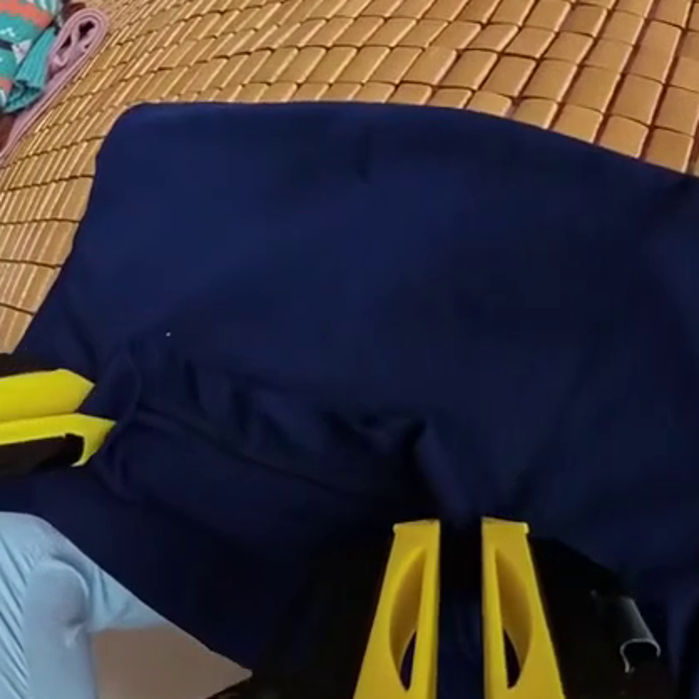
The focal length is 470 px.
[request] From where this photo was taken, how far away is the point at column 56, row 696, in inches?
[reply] The depth is 9.7 in.
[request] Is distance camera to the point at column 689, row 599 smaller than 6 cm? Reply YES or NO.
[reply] NO
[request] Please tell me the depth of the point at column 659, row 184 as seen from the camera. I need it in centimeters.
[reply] 17.0 cm.
